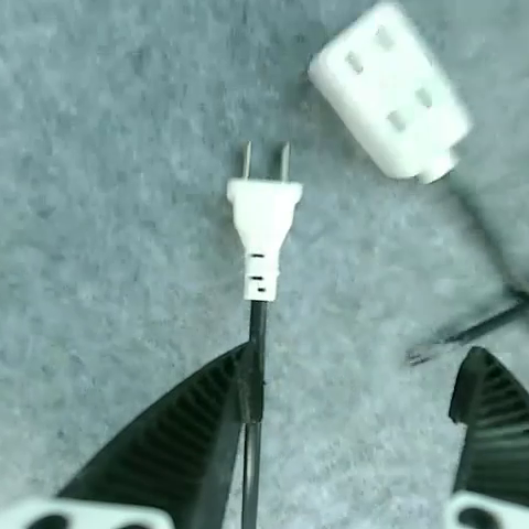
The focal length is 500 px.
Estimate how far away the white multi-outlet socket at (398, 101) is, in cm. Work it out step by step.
True size ≈ 5.5 cm
Opposite edges: (344, 29), (450, 169)
Apparent size = √((450 - 344)² + (169 - 29)²) = 176 px
Distance from the camera = focal length × true size / apparent size = 500 × 5.5 / 176 = 15.6 cm
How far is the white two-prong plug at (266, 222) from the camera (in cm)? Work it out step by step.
True size ≈ 1.9 cm
Opposite edges: (234, 222), (292, 222)
Apparent size = 292 - 234 = 58 px
Distance from the camera = focal length × true size / apparent size = 500 × 1.9 / 58 = 16.4 cm
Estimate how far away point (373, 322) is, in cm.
18.1
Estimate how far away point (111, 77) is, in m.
0.158
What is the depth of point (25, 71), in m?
0.154
